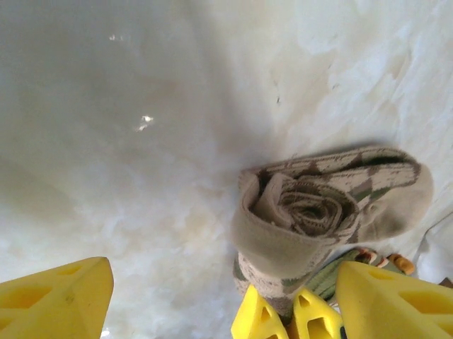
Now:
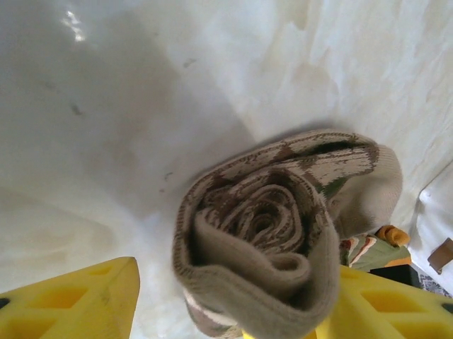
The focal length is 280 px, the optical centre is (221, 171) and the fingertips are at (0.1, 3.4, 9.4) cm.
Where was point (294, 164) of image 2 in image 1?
[364, 171]
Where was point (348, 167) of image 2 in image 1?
[398, 178]
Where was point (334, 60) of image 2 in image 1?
[404, 103]
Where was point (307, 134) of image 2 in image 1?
[374, 147]
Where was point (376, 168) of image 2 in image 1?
[417, 180]
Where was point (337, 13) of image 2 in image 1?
[416, 72]
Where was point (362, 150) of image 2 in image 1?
[409, 165]
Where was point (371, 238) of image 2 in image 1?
[385, 259]
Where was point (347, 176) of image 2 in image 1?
[393, 185]
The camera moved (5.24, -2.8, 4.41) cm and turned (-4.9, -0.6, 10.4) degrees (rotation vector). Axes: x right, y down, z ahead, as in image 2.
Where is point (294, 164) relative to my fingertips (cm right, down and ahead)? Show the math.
In image 1: (364, 171)
Lens distortion: small
With the camera's turn undone = (364, 171) rotated by (4.9, 0.6, -10.4) degrees = (364, 121)
Shift in x = 364 - 294 = 70 px
Pixels from centre = 364 - 221 = 143 px
Depth = (focal length × move right - pixels from centre × move ahead) / shift = (280 × 5.24 - 143 × 4.41) / 70 = (1467.2 - 630.63) / 70 = 836.57 / 70 = 12.0 cm
Right of the camera = (x - centre x) × depth / focal length = (294 - 221) × 12.0 / 280 = 3.1 cm
Down from the camera = (y - centre y) × depth / focal length = (164 - 171) × 12.0 / 280 = -0.3 cm
From the fingertips = (right, down, depth) - fingertips = (3.1, -0.3, 12.0) - (0.1, 3.4, 9.4) = (3.0, -3.7, 2.6) cm
Between the fingers? no
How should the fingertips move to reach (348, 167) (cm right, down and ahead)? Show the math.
In image 1: (398, 178)
Lens distortion: small
With the camera's turn undone = (398, 178) rotated by (4.9, 0.6, -10.4) degrees = (399, 121)
Shift in x = 399 - 348 = 51 px
Pixels from centre = 399 - 221 = 178 px
Depth = (focal length × move right - pixels from centre × move ahead) / shift = (280 × 5.24 - 178 × 4.41) / 51 = (1467.2 - 784.98) / 51 = 682.22 / 51 = 13.4 cm
Right of the camera = (x - centre x) × depth / focal length = (348 - 221) × 13.4 / 280 = 6.1 cm
Down from the camera = (y - centre y) × depth / focal length = (167 - 171) × 13.4 / 280 = -0.2 cm
From the fingertips = (right, down, depth) - fingertips = (6.1, -0.2, 13.4) - (0.1, 3.4, 9.4) = (6.0, -3.6, 4.0) cm
Between the fingers? no
